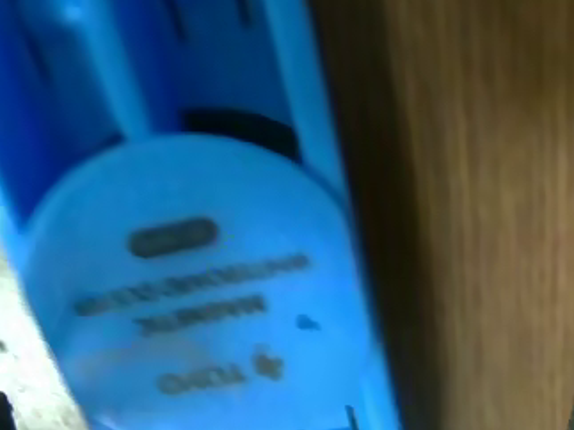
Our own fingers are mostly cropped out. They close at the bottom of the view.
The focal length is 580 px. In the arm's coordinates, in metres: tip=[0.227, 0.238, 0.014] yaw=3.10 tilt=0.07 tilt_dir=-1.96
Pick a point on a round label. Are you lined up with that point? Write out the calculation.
Round label: at (199, 306)
Going straight down, the gripper lands at: (295, 422)
Offset right in the image ≈ -0.015 m
Offset up in the image ≈ 0.023 m
Image right, in the arm's axes = (cos(yaw), sin(yaw)) = (cos(3.10), sin(3.10)) = (-0.999, 0.042)
Image up, in the arm's axes = (-sin(yaw), cos(yaw)) = (-0.042, -0.999)
Move = offset right × image right + offset up × image up = -0.015 × (-0.999, 0.042) + 0.023 × (-0.042, -0.999) = (0.014, -0.024) m
Target = tip + move = (0.227, 0.238) + (0.014, -0.024) = (0.241, 0.214) m
Length of the move = √(0.014² + (-0.024)²) = 0.028 m
Lined up (within 0.02 m)? 0.028 ≥ 0.02, so no
